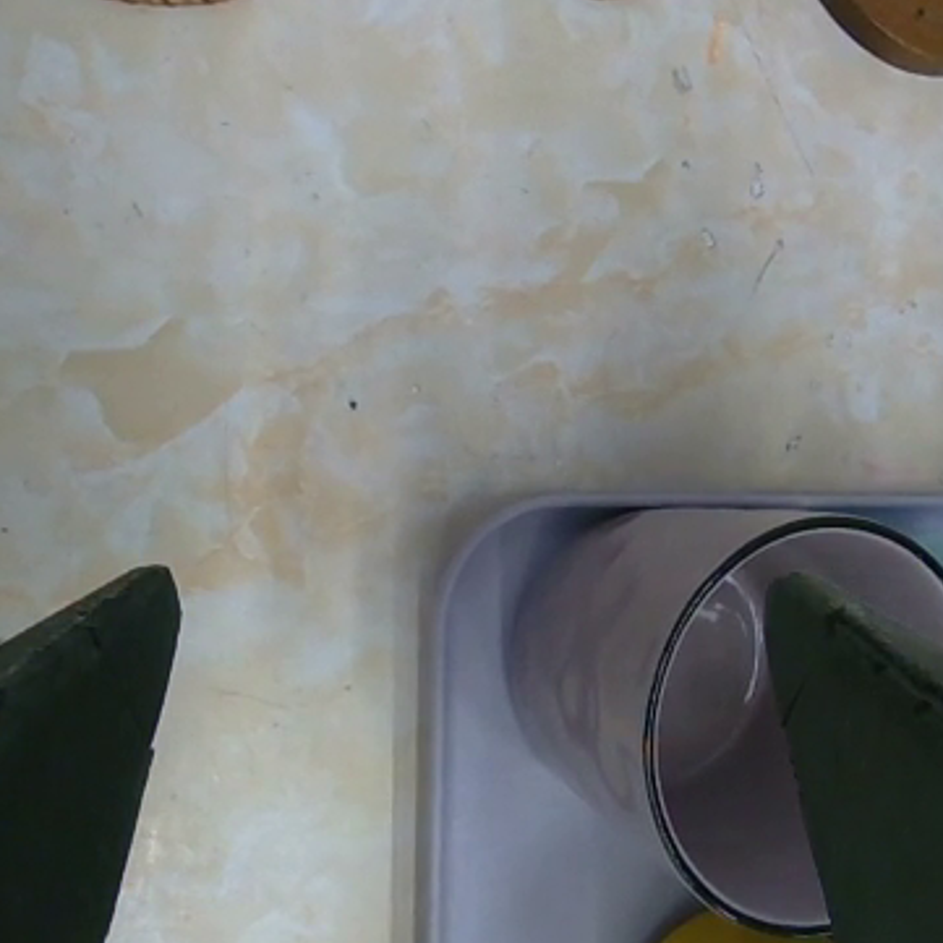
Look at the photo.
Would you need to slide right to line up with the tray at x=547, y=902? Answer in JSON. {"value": true}
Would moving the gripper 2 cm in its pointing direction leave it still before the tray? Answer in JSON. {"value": false}
